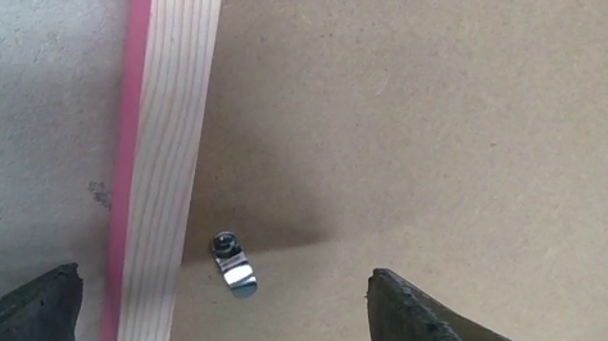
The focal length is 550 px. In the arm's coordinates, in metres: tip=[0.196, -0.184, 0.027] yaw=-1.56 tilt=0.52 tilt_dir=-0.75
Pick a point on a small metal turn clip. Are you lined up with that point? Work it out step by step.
Small metal turn clip: at (234, 266)
Going straight down, the gripper lands at: (205, 245)
Gap right in the picture ≈ 0.008 m
Gap up in the picture ≈ -0.007 m
Picture right, in the arm's axes = (cos(yaw), sin(yaw)) = (cos(-1.56), sin(-1.56)) = (0.011, -1.000)
Picture up, in the arm's axes = (-sin(yaw), cos(yaw)) = (1.000, 0.011)
Move = gap right × picture right + gap up × picture up = 0.008 × (0.011, -1.000) + (-0.007) × (1.000, 0.011) = (-0.007, -0.008) m
New position = tip + move = (0.196, -0.184) + (-0.007, -0.008) = (0.189, -0.192) m
Length of the move = √((-0.007)² + (-0.008)²) = 0.011 m
Lined up (within 0.02 m)? 0.011 < 0.02, so yes
